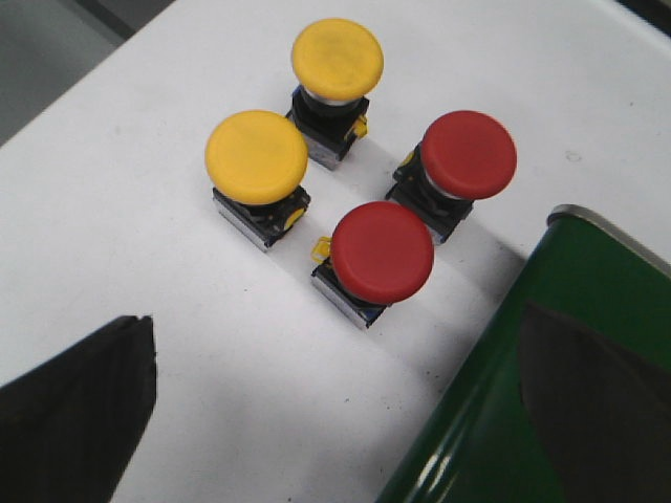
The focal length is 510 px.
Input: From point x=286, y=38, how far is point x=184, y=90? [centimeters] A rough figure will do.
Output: 7 cm or so.
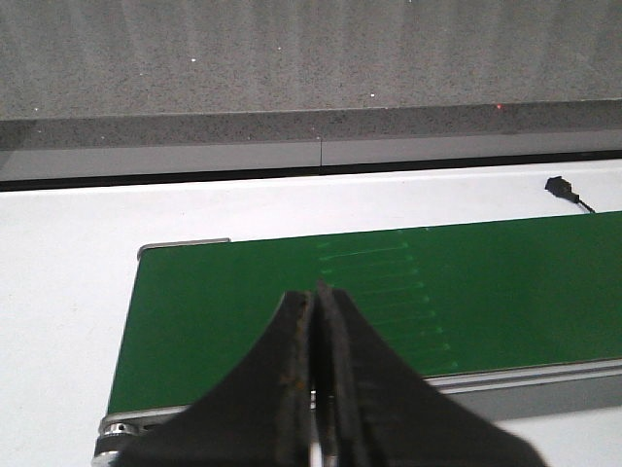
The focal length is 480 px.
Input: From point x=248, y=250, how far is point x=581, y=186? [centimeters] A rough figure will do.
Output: 44 cm or so.
